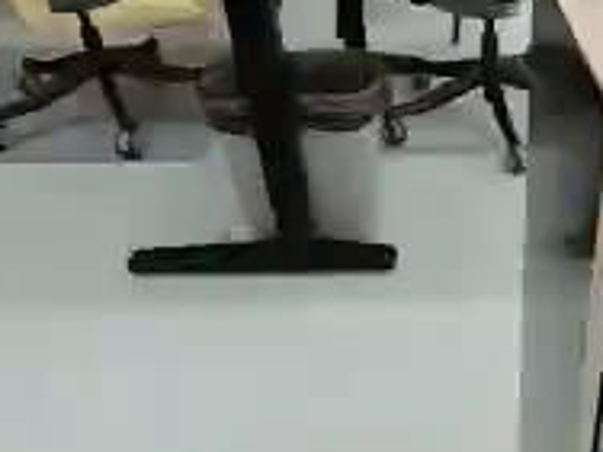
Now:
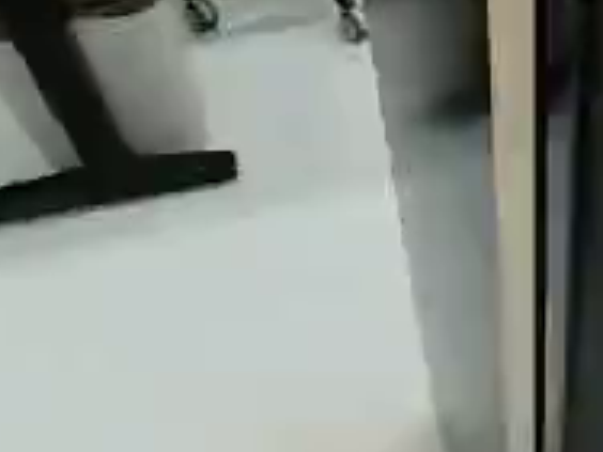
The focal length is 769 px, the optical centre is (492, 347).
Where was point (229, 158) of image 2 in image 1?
[390, 252]
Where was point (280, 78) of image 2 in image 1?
[448, 194]
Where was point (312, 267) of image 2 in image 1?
[442, 354]
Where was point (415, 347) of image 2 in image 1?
[514, 437]
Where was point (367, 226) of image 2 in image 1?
[494, 328]
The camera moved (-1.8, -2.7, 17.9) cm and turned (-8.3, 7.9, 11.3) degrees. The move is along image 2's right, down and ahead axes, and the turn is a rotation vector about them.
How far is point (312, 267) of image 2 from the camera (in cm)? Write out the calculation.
In image 1: (442, 354)
Lens distortion: small
Without the rotation = (442, 354) rotated by (8.3, -7.9, -11.3) degrees = (325, 262)
Shift in x = 325 - 312 = 13 px
Pixels from centre = 325 - 492 = -167 px
Depth = (focal length · move right - pixels from centre · move ahead) / shift = (769 · (-1.8) - (-167) · 17.9) / 13 = (-1384.2 - (-2989.3)) / 13 = 1605.1 / 13 = 123.5 cm
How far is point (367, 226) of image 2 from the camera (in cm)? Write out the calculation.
In image 1: (494, 328)
Lens distortion: small
Without the rotation = (494, 328) rotated by (8.3, -7.9, -11.3) degrees = (372, 226)
Shift in x = 372 - 367 = 5 px, too small to triangulate
Estimated depth ≈ 128.9 cm
